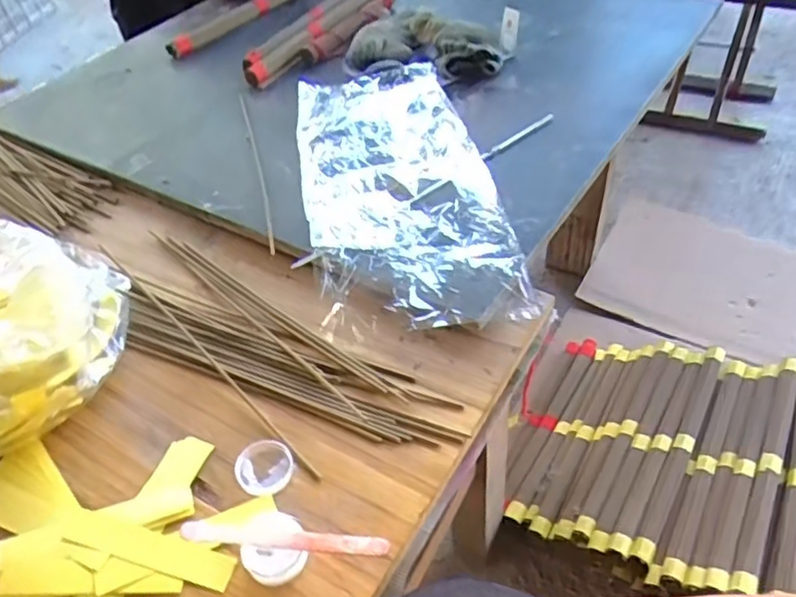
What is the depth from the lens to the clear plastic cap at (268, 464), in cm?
43.3
